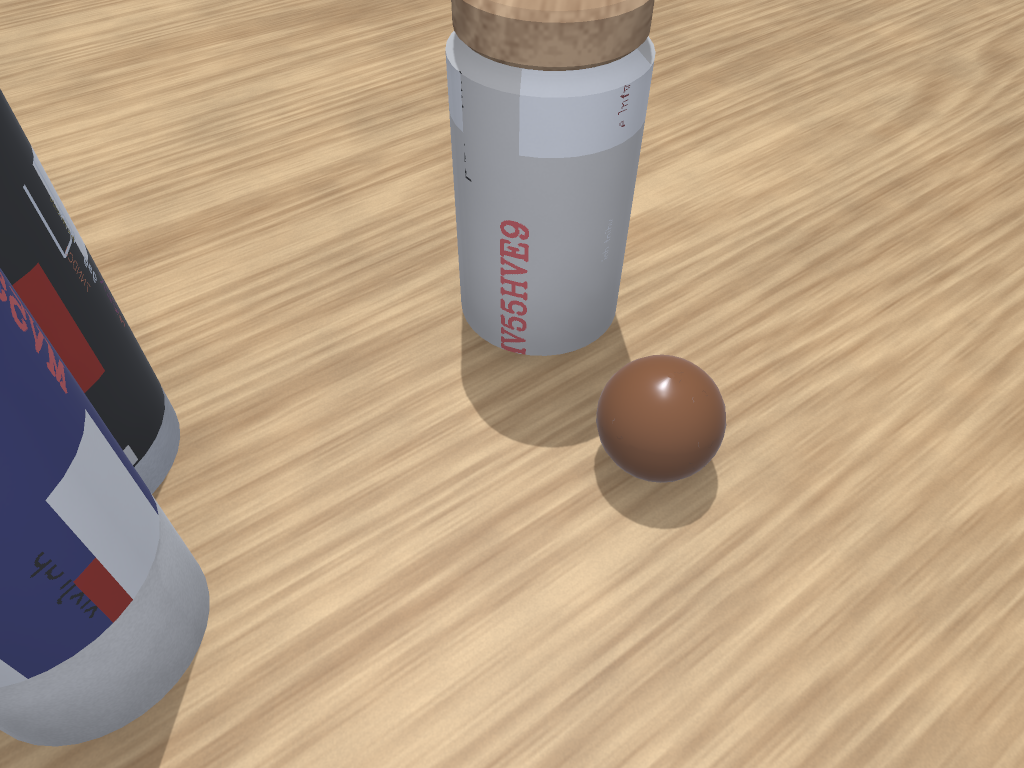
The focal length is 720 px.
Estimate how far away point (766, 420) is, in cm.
25.2
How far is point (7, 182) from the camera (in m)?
0.159
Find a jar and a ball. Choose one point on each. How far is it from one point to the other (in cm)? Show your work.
Jar: at (545, 162), depth ≈ 20.4 cm
Ball: at (661, 418), depth ≈ 20.7 cm
Gap in the image plane ≈ 8.0 cm
Depth gap = 20.7 - 20.4 = 0.3 cm
Straight-line distance = sqrt(gap in the image plane^2 + depth gap^2) = sqrt(8.0^2 + 0.3^2) = 8.0 cm
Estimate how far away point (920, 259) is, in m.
0.311
